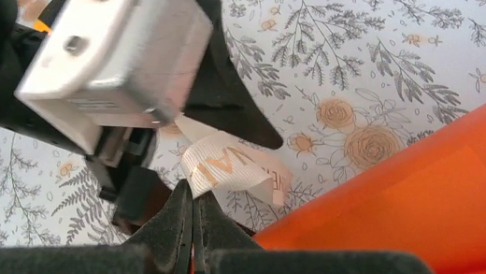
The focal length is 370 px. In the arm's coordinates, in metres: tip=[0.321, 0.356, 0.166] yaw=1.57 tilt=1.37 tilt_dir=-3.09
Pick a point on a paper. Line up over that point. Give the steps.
Paper: pixel (403, 191)
Going straight down, the gripper lands at: (250, 259)
Error right in the picture: about 0.089 m
Error up in the picture: about 0.008 m
Picture right, in the arm's axes = (cos(yaw), sin(yaw)) = (cos(1.57), sin(1.57)) = (0.001, 1.000)
Picture up, in the arm's axes = (-sin(yaw), cos(yaw)) = (-1.000, 0.001)
Move = error right * picture right + error up * picture up = 0.089 * (0.001, 1.000) + 0.008 * (-1.000, 0.001) = (-0.008, 0.089) m
Target = tip + move = (0.321, 0.356) + (-0.008, 0.089) = (0.313, 0.445) m
Length of the move = sqrt((-0.008)^2 + 0.089^2) = 0.089 m
Lined up already (within 0.02 m)? 0.089 >= 0.02, so no
